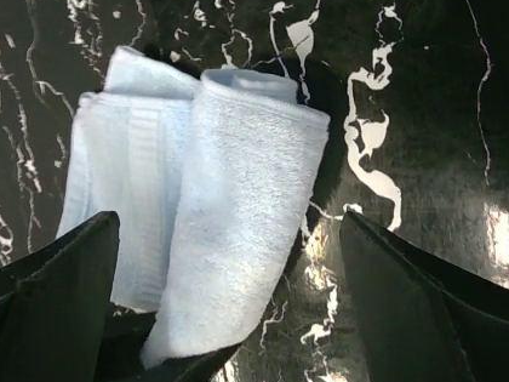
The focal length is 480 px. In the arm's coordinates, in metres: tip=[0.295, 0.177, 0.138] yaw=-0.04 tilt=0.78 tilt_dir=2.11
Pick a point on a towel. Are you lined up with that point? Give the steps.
Towel: pixel (257, 144)
Where the gripper would land if it went straight down: (323, 161)
Gap right in the image ≈ -0.026 m
Gap up in the image ≈ 0.009 m
Image right, in the arm's axes = (cos(yaw), sin(yaw)) = (cos(-0.04), sin(-0.04)) = (0.999, -0.040)
Image up, in the arm's axes = (-sin(yaw), cos(yaw)) = (0.040, 0.999)
Move = gap right × image right + gap up × image up = -0.026 × (0.999, -0.040) + 0.009 × (0.040, 0.999) = (-0.026, 0.010) m
New position = tip + move = (0.295, 0.177) + (-0.026, 0.010) = (0.269, 0.187) m
Distance to move = √((-0.026)² + 0.010²) = 0.028 m
Lined up (within 0.02 m)? 0.028 ≥ 0.02, so no
